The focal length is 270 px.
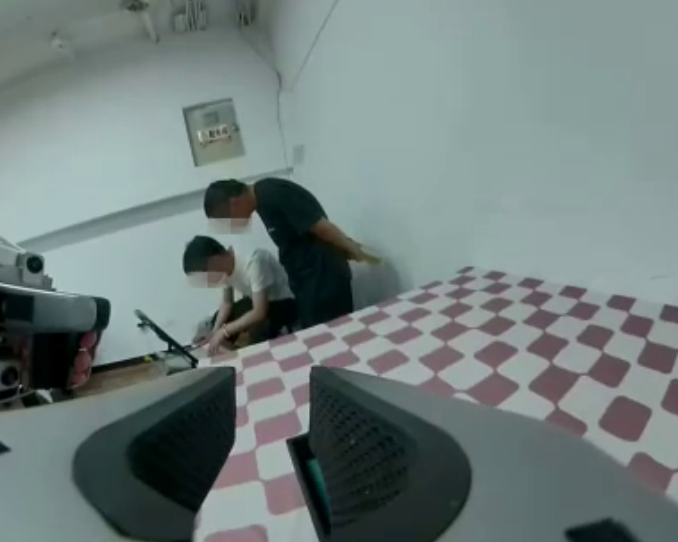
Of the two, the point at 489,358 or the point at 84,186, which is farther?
the point at 84,186

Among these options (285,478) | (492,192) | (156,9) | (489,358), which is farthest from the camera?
(156,9)

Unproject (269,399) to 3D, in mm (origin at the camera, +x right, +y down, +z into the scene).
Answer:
(-136, 275, 537)

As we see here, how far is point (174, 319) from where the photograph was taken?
2241 millimetres

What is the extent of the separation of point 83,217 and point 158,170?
828 mm

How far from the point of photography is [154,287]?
2.118 m

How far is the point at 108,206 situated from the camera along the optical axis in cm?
173.0

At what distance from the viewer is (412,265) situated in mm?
1390

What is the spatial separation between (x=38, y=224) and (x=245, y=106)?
226.9 cm

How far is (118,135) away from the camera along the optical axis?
1625mm

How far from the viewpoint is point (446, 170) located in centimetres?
98.0

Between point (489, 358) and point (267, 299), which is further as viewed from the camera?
point (267, 299)

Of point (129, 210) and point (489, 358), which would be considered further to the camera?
point (129, 210)

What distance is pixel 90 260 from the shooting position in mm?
1817

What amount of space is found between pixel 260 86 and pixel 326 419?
2705mm

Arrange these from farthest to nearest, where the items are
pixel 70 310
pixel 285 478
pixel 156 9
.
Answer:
pixel 156 9 > pixel 285 478 > pixel 70 310

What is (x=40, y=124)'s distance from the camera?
4.073ft

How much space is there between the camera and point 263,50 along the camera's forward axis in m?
1.964

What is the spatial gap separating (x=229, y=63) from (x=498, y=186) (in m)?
2.436

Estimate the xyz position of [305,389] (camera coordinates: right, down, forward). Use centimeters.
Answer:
(-6.4, 25.3, 56.0)

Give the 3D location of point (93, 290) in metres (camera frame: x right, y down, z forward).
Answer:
(-2.245, 0.263, 1.876)

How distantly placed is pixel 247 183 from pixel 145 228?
1.039 m

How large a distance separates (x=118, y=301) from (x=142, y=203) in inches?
38.78
